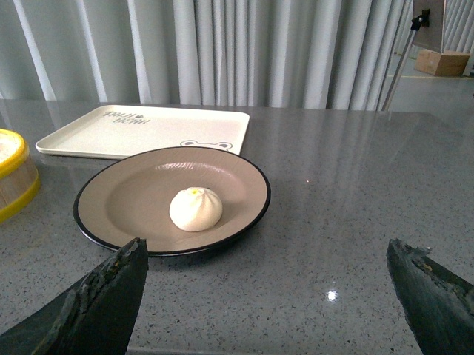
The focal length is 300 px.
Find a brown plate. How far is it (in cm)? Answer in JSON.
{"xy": [122, 205], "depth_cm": 35.9}
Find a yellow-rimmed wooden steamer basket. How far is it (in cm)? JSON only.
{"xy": [20, 184], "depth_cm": 38.4}
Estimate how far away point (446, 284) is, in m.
0.075
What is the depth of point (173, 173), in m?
0.422
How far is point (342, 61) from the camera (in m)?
0.745
